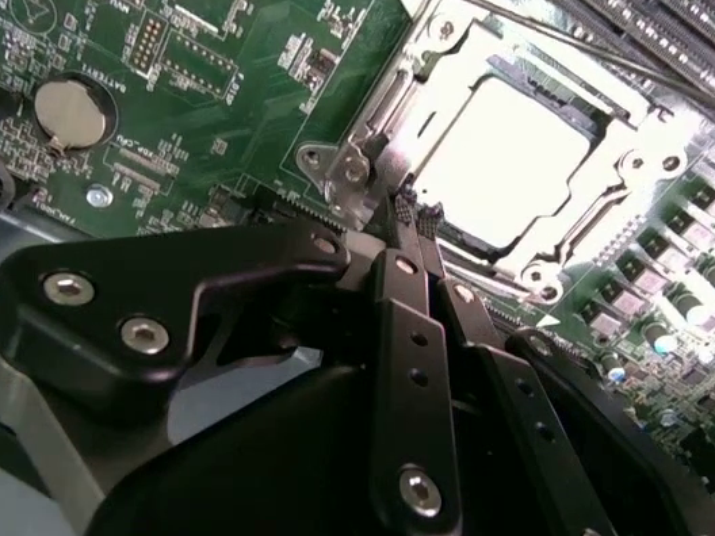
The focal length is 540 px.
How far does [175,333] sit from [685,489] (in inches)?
3.38

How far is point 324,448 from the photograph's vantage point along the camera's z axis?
0.246ft

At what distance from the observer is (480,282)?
0.601 ft

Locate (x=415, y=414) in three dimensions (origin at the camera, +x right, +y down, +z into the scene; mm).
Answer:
(8, 21, 77)

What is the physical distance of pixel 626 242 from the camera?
0.578 feet

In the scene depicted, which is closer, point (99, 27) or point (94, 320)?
point (94, 320)

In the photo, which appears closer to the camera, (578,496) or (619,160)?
(578,496)

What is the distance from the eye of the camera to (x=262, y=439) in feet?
0.238

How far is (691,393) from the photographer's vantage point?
21.1cm

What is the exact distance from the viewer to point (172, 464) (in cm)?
6.4

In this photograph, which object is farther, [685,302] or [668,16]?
[685,302]

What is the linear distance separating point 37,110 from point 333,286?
10.7 cm

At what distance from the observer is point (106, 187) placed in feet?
0.557

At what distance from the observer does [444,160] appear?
0.155 m

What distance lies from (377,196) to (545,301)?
2.86 inches

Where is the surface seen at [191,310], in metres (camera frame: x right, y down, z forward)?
(-0.025, 0.006, 0.081)

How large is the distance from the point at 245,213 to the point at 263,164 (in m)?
0.019

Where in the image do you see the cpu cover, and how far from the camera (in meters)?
(458, 49), 0.139 meters
